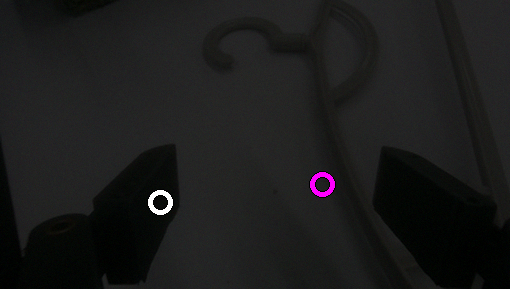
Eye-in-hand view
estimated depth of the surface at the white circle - 8 cm
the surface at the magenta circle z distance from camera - 17 cm
